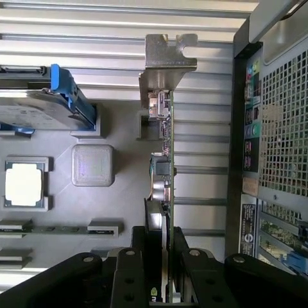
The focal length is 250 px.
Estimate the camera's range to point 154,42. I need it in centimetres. 12.6 centimetres
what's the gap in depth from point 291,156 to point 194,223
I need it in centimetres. 10.9 centimetres
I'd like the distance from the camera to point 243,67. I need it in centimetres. 30.0 centimetres
